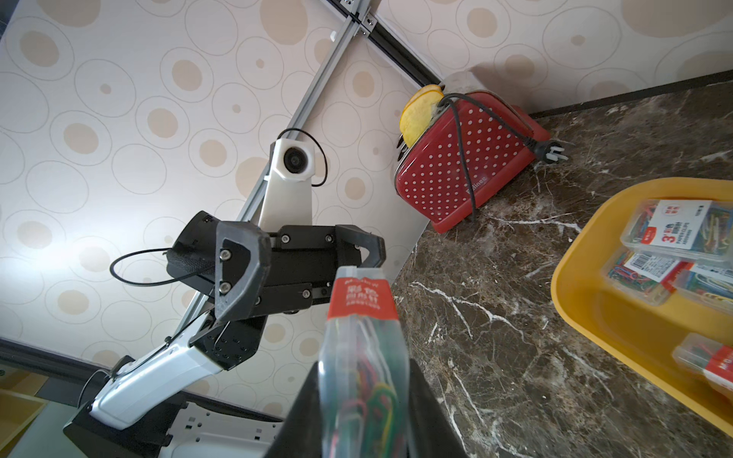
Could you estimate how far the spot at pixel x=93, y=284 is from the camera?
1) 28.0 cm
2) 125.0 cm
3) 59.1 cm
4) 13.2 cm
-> 3
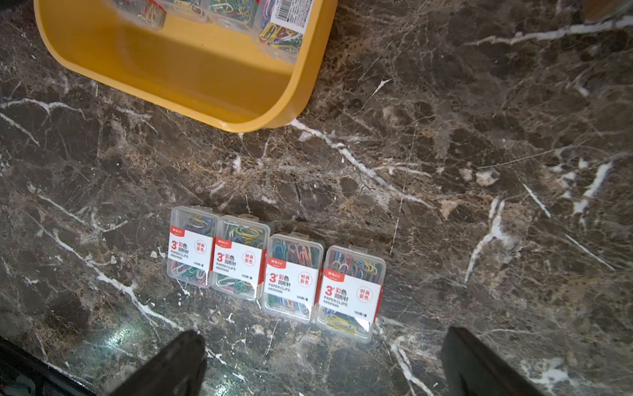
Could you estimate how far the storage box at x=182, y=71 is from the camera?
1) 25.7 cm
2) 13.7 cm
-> 1
